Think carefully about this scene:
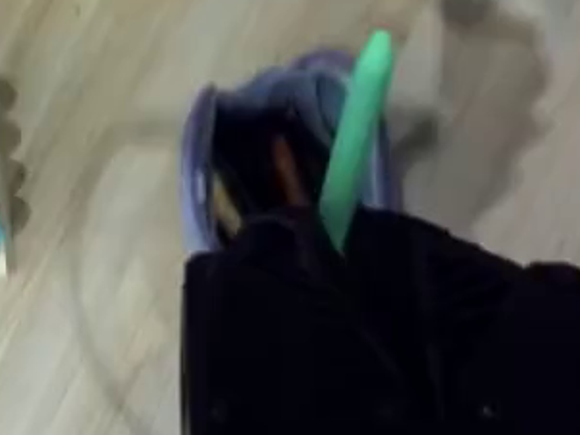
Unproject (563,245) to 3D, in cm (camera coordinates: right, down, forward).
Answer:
(14.8, 1.4, 42.1)

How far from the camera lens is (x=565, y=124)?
0.424 metres

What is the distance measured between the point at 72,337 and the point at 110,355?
0.086 ft

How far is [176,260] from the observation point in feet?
1.372

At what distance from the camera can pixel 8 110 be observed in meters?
0.421

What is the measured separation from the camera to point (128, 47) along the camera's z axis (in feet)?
1.390

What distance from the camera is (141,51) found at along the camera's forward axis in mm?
424

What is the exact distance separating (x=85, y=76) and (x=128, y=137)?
0.049 meters

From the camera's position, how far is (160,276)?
41.8 centimetres

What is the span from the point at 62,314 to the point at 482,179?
0.259 metres

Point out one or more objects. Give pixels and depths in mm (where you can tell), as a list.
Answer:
- green pen [357, 126]
- tan pen [286, 176]: 393 mm

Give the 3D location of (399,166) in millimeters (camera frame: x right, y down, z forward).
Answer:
(62, -30, 421)

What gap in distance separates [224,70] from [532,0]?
0.181m

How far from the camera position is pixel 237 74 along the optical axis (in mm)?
424

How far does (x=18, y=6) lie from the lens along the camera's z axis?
0.424 meters
